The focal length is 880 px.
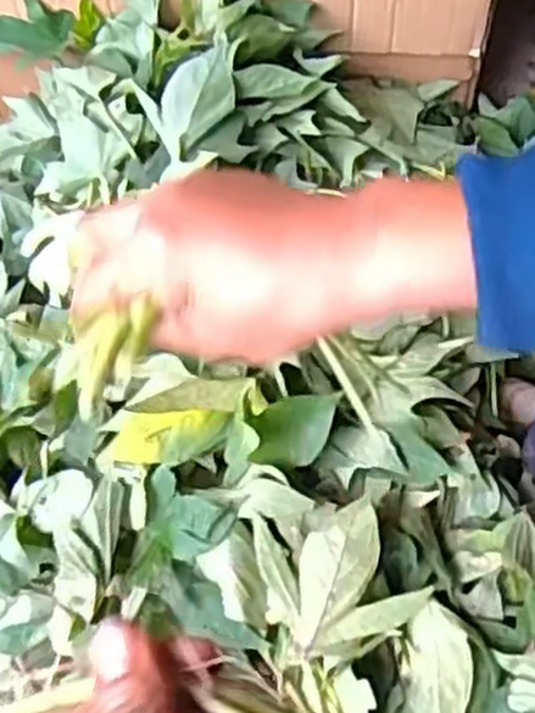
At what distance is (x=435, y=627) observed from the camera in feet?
1.937

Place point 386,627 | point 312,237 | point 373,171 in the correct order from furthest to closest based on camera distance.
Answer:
1. point 373,171
2. point 386,627
3. point 312,237

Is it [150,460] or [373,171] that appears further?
[373,171]

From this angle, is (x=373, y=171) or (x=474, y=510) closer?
(x=474, y=510)

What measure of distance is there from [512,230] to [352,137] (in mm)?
508

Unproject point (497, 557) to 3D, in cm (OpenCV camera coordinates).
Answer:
(15.7, 13.4, 60.4)

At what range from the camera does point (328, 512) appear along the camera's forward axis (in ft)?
1.951

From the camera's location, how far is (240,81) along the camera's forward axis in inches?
28.10

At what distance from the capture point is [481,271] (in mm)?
294

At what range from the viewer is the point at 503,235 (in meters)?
0.286

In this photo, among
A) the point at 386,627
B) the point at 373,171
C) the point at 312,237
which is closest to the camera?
the point at 312,237

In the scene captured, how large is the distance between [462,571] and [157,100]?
1.450ft

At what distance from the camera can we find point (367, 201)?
0.308m

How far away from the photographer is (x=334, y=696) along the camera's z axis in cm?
58.6

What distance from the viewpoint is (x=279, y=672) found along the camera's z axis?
1.949ft

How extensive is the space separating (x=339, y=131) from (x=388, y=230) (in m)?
0.491

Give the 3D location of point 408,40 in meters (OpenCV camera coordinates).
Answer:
(0.134, -0.298, 0.800)

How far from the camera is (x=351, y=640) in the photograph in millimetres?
584

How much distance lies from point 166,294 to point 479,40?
0.609m

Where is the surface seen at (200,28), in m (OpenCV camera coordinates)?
(-0.057, -0.285, 0.746)

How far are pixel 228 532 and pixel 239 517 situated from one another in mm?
12

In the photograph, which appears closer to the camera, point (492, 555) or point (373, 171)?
point (492, 555)

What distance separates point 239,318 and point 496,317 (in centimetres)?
9.0
